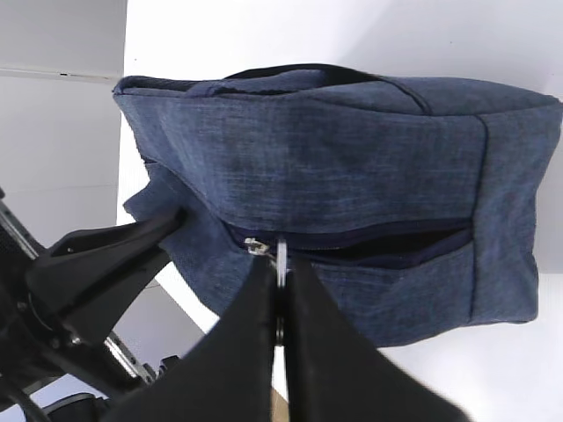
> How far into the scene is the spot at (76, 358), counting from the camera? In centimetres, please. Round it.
Estimated at 25 cm.
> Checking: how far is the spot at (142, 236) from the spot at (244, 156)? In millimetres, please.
approx 89 mm
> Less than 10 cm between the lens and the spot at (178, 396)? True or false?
true
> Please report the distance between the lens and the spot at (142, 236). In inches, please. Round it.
Roughly 9 in from the viewpoint.
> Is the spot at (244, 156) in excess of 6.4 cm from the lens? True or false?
true
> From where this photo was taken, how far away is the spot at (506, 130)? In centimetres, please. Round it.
I'd say 19 cm.
